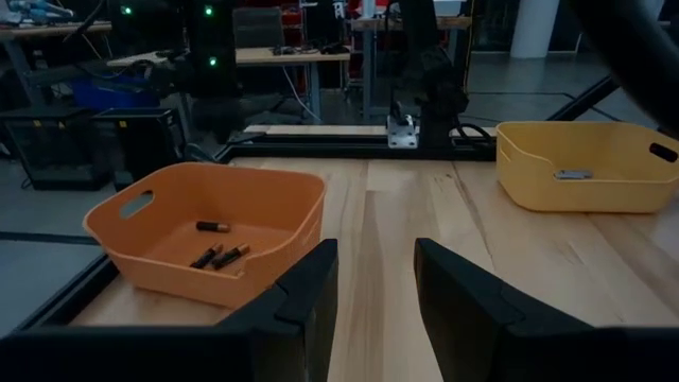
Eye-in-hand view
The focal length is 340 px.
**Question:** At what distance from the camera does the orange bin at (255, 198) appear (centimeters)? Format: JSON
**Answer:** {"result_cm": 39.1}

**Question:** What lateral offset do the fingertips have to make up to be aligned with the orange bin at (255, 198) (centimeters)? Format: JSON Count right as positive.
**Answer:** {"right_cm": -11.0}

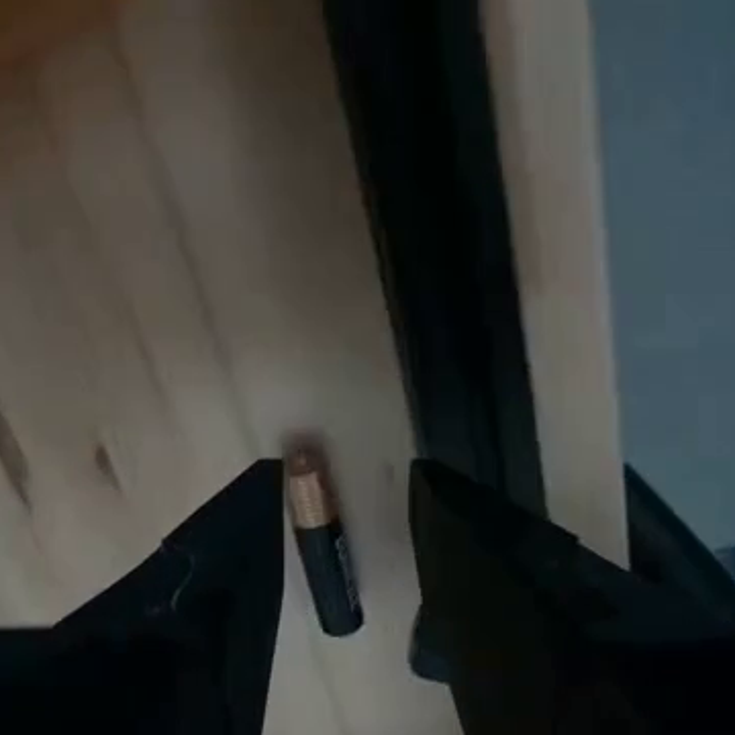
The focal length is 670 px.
**Question:** At what distance from the camera does the black frame rail at (439, 225) appear (centimeters)? Format: JSON
**Answer:** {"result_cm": 10.4}

**Question:** What lateral offset do the fingertips have to make up to be aligned with the black frame rail at (439, 225) (centimeters)? Format: JSON Count right as positive.
**Answer:** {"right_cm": 1.5}

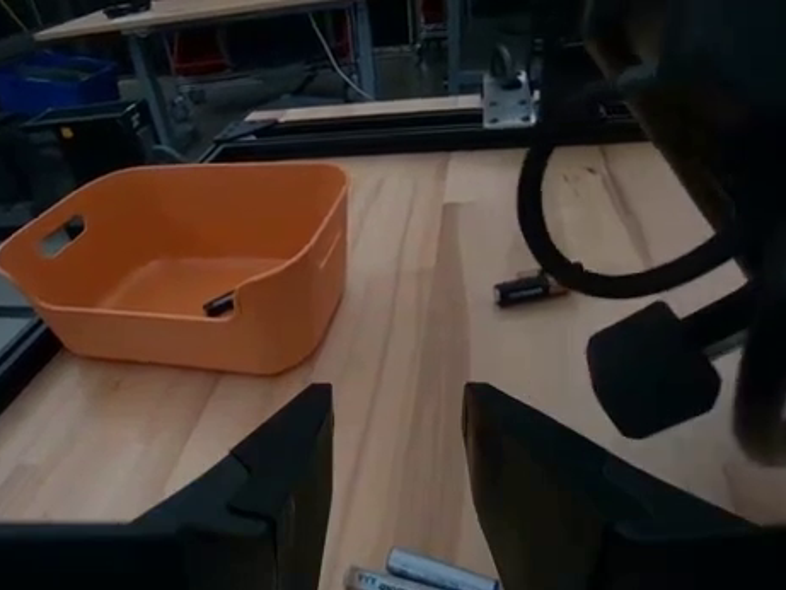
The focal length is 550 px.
**Question:** At what distance from the camera does the orange bin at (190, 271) appear (centimeters)? Format: JSON
**Answer:** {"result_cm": 43.4}

**Question:** What lateral offset do the fingertips have to make up to be aligned with the orange bin (centimeters)? Format: JSON Use signs: + is right.
**Answer:** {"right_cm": -13.2}

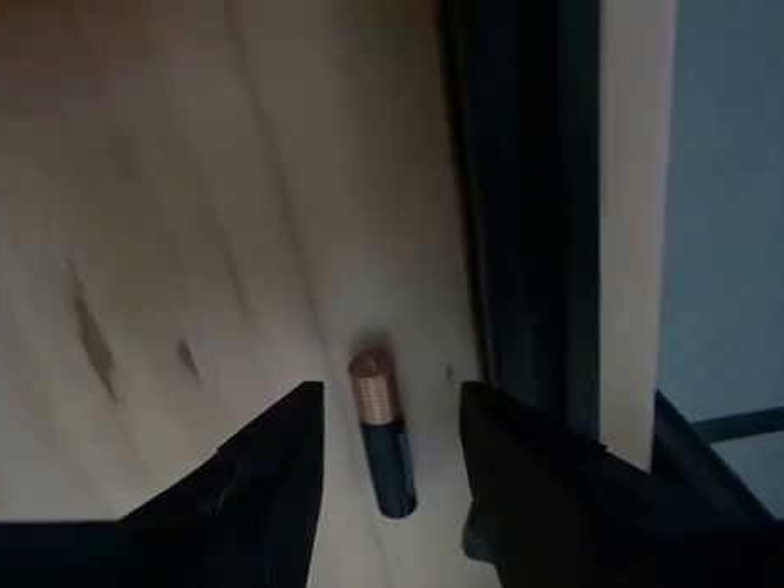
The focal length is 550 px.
**Question:** At what distance from the camera does the battery at (381, 434) appear (centimeters)? Format: JSON
**Answer:** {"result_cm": 12.8}

